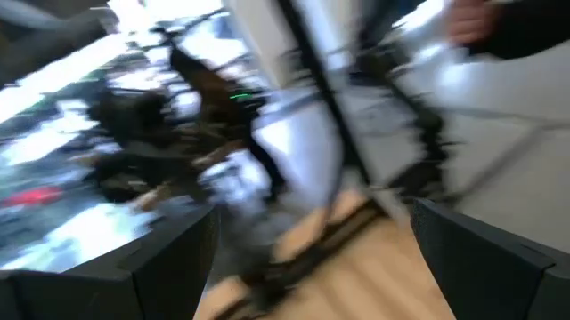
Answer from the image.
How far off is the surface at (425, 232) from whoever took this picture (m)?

0.097 m

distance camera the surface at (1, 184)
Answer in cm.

301.6 cm

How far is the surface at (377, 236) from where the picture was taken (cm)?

75.8 cm

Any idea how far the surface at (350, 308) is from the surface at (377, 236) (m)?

0.202 m

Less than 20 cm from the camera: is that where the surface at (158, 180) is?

no

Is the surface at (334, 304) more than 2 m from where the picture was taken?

no

